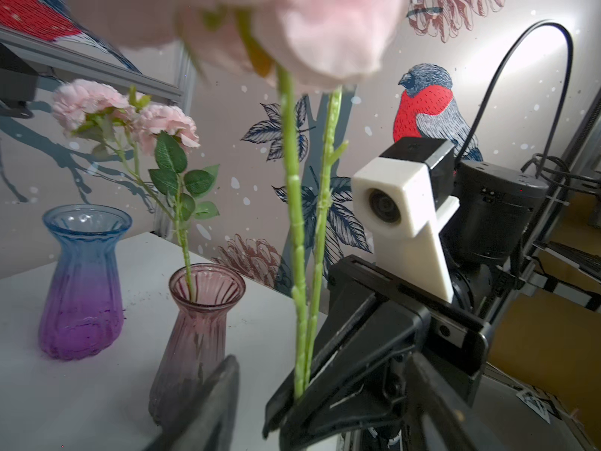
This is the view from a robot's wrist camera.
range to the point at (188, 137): 366 millimetres
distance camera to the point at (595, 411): 655 millimetres
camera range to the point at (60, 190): 615 millimetres
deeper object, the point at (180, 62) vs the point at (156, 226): The point at (156, 226)
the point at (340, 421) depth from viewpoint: 124 millimetres
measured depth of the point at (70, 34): 526 millimetres
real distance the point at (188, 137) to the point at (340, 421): 361 millimetres
